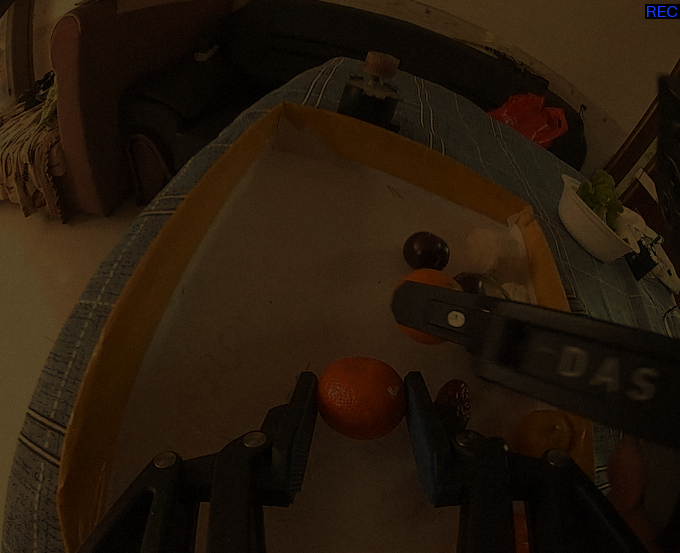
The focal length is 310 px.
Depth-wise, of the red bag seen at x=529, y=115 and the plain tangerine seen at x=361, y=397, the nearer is the plain tangerine.
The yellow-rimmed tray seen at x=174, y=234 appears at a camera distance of 4.7 inches.
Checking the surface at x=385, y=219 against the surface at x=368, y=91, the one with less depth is the surface at x=385, y=219.
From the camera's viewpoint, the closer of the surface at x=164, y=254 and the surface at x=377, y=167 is the surface at x=164, y=254.
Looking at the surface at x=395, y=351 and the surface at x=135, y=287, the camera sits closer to the surface at x=135, y=287.
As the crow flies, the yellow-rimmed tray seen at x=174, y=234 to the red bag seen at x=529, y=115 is 45.3 inches.
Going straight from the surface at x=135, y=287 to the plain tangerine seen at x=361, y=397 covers 3.7 inches.
